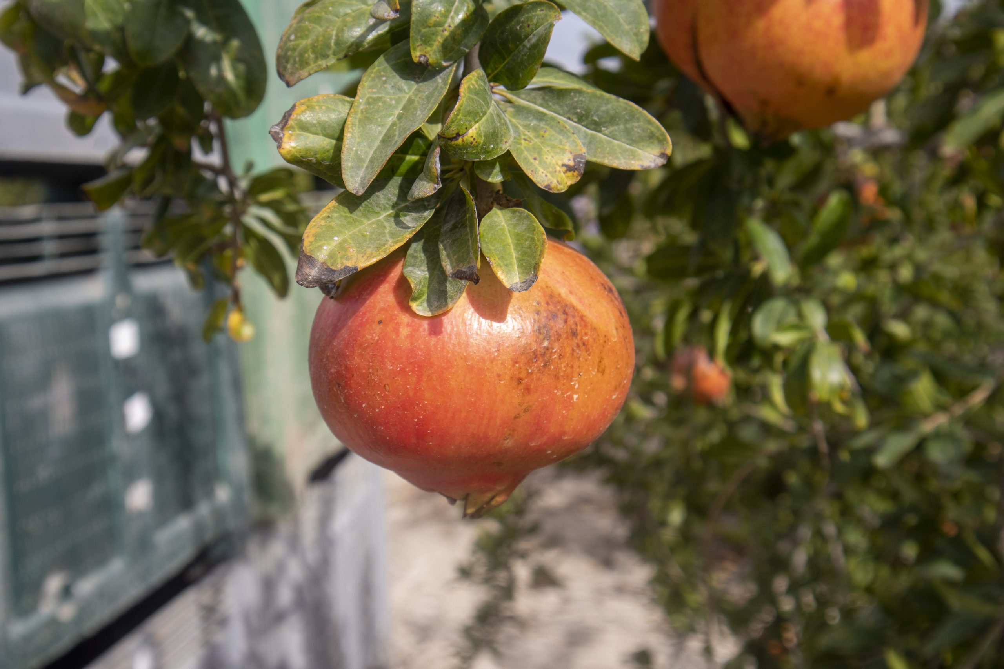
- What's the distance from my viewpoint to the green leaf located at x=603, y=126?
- 0.340 metres
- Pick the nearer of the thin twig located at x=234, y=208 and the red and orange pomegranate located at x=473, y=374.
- The red and orange pomegranate
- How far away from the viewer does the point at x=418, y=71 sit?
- 0.327 metres
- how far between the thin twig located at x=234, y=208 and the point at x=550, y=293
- 0.170 metres
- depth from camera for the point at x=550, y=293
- 0.329 metres
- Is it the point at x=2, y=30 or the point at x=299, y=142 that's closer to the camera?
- The point at x=299, y=142
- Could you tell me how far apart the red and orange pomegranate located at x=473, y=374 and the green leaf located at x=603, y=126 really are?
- 0.080 metres
